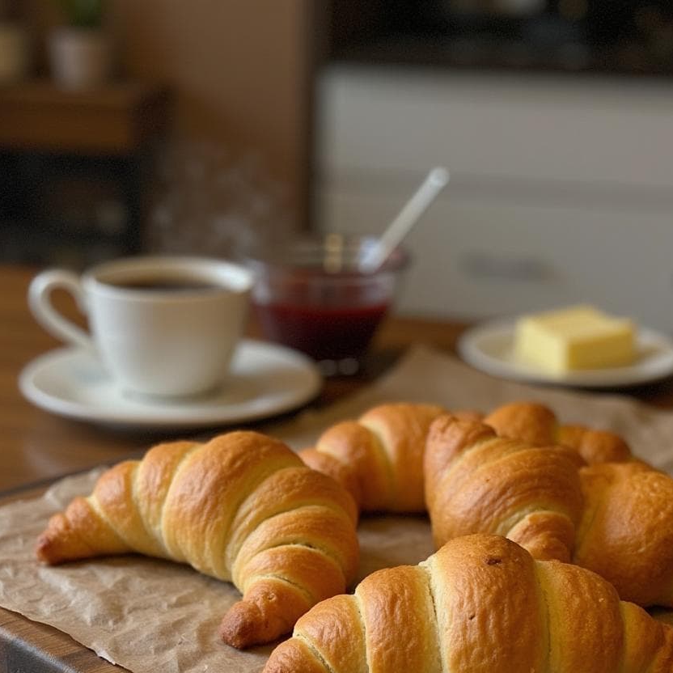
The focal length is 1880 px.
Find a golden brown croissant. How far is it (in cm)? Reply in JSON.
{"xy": [472, 641], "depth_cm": 63.3}
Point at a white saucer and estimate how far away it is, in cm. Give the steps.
Location: (228, 404)
Edge pixels: (22, 391), (320, 387)
Size in pixels = √((320 − 22)² + (391 − 387)²) = 298 px
True size ≈ 14.4 cm
Distance = focal length × true size ÷ size in pixels = 1880 × 14.4 ÷ 298 = 90.8 cm
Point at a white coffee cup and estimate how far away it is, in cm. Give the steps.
Location: (154, 319)
Edge pixels: (29, 304), (243, 329)
Size in pixels = √((243 − 29)² + (329 − 304)²) = 215 px
True size ≈ 10.3 cm
Distance = focal length × true size ÷ size in pixels = 1880 × 10.3 ÷ 215 = 90.1 cm
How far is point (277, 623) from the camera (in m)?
0.67
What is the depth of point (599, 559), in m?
0.70
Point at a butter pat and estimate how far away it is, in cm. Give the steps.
Location: (574, 340)
Edge pixels: (514, 340), (634, 340)
Size in pixels = 634 − 514 = 120 px
True size ≈ 6.2 cm
Distance = focal length × true size ÷ size in pixels = 1880 × 6.2 ÷ 120 = 97.1 cm
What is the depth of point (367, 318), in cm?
97.0
